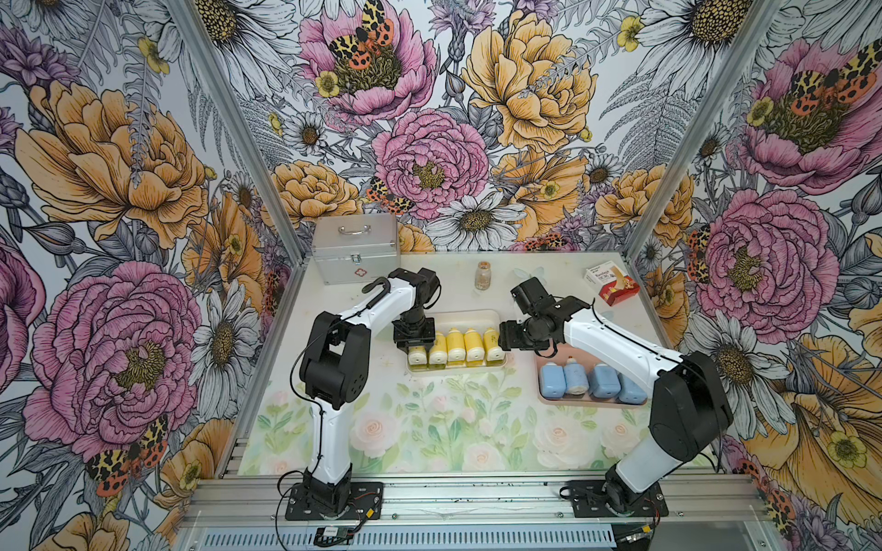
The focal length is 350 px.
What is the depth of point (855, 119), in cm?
57.7
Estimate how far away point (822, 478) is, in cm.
63.4
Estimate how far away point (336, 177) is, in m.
1.045
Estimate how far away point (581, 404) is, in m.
0.885
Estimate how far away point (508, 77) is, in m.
0.844
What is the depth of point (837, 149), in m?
0.604
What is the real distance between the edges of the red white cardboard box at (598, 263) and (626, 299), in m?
0.145
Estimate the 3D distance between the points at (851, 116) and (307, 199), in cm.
123.7
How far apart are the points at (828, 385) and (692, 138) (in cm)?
64.6
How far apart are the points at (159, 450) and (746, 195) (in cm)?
134.7
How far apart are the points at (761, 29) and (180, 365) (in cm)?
141.3
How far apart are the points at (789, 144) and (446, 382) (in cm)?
90.3
